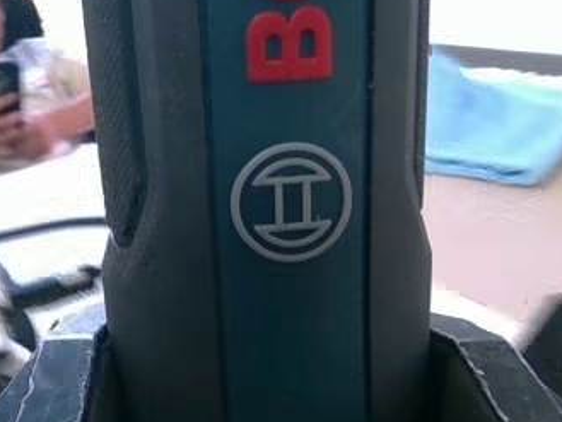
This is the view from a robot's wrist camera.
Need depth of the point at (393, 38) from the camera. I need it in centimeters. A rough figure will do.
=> 6 centimeters
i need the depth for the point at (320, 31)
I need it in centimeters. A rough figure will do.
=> 6 centimeters
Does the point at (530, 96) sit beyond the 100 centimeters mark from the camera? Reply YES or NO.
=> NO
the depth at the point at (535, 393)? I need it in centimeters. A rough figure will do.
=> 7 centimeters
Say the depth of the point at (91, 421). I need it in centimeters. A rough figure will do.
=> 6 centimeters
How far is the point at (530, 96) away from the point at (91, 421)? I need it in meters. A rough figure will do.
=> 0.67 meters
